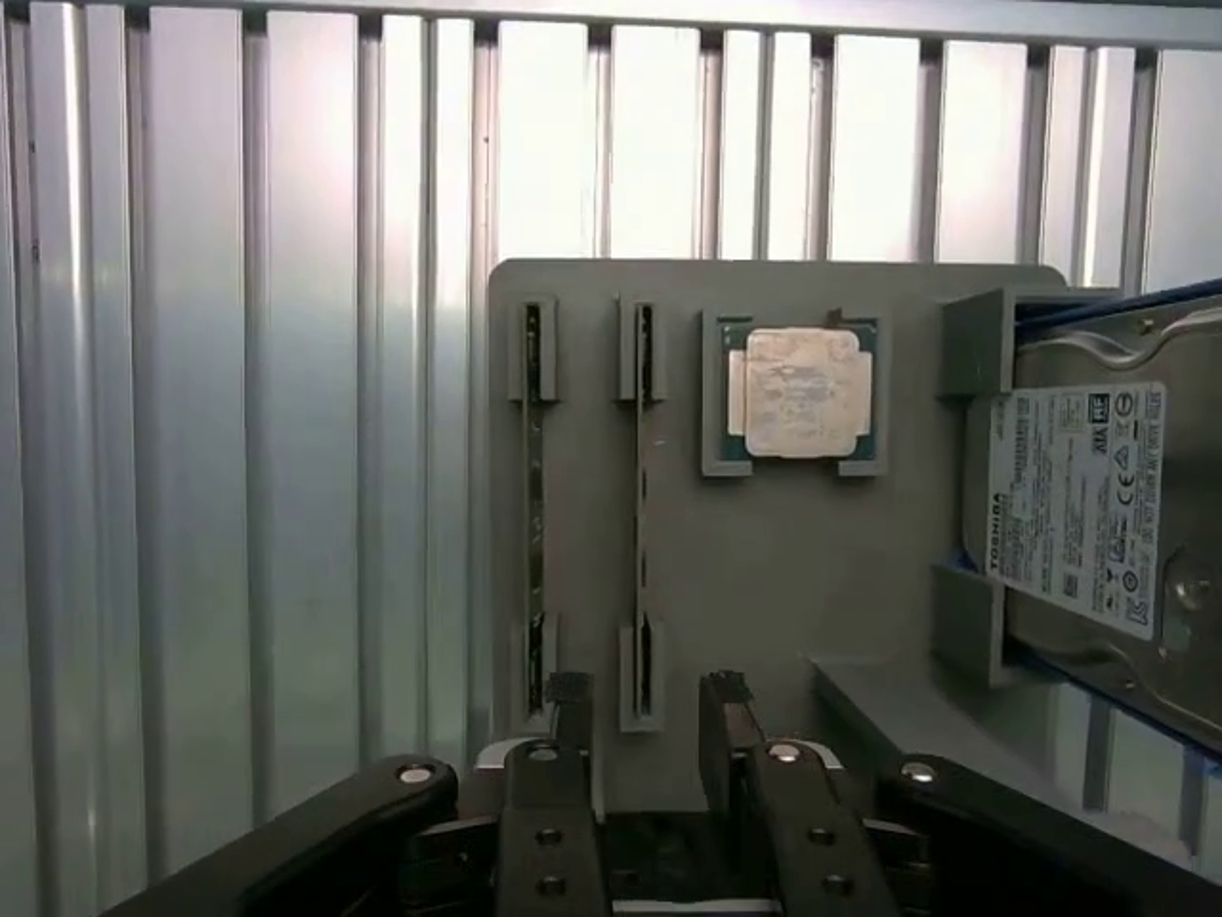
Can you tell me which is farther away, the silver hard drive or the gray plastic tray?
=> the gray plastic tray
